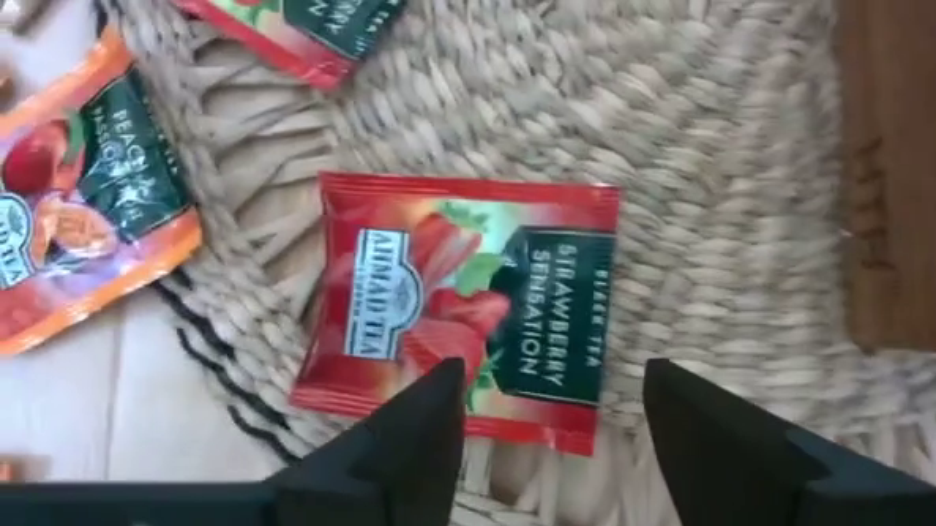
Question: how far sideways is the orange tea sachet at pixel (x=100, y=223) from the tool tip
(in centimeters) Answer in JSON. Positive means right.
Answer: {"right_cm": -12.1}

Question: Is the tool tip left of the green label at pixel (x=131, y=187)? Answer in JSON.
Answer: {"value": false}

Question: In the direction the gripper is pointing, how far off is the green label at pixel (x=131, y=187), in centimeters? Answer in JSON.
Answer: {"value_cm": 4.1}

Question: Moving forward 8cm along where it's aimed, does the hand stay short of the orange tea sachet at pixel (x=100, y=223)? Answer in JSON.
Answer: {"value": false}

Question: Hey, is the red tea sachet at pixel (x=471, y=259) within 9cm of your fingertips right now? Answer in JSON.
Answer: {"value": true}

